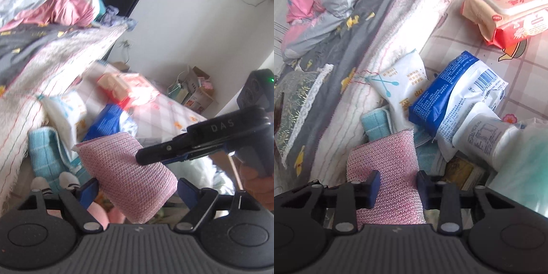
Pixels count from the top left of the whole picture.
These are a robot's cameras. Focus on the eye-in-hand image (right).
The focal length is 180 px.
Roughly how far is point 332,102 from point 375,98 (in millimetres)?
136

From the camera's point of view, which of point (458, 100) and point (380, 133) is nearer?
point (458, 100)

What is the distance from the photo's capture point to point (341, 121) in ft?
0.975

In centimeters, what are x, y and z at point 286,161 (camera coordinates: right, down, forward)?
(-36.6, 7.4, 43.5)

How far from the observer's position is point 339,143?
293 millimetres

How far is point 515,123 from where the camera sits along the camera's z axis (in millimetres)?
204

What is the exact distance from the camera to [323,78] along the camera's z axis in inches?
17.53

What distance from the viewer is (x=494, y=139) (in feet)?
0.491

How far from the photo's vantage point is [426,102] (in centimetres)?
21.5

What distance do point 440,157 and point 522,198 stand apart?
13.2 cm

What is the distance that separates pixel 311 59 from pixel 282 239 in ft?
2.817

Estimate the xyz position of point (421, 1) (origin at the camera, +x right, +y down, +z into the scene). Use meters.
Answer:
(0.028, -0.272, 0.286)

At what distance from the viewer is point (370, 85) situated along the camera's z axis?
287 millimetres

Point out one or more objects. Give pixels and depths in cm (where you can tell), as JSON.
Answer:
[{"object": "blue-and-white packet", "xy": [442, 99], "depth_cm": 20.6}, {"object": "pink mesh sponge", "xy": [385, 159]}, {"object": "teal towel", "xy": [375, 123], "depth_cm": 29.3}, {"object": "white cotton-swab bag", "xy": [401, 87], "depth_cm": 25.6}, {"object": "plastic bag", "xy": [538, 166], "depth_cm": 9.8}, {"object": "white roll", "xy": [483, 135], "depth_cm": 16.5}]

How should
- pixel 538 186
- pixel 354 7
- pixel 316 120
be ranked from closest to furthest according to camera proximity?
pixel 538 186 → pixel 316 120 → pixel 354 7

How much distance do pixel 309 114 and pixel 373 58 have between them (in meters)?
0.276

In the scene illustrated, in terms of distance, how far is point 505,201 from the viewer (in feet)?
0.239
